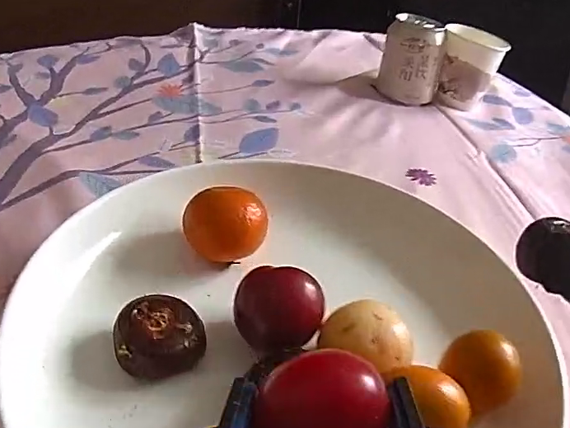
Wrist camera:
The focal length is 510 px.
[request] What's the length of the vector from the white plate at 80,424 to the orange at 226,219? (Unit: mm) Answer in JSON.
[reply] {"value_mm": 124}
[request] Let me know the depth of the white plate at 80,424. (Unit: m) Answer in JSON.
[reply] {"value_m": 0.188}
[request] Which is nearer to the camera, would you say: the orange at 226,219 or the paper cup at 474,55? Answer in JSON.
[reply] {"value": "orange"}
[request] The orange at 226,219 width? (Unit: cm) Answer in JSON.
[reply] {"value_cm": 4.5}
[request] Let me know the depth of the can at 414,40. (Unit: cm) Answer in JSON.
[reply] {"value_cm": 47.8}
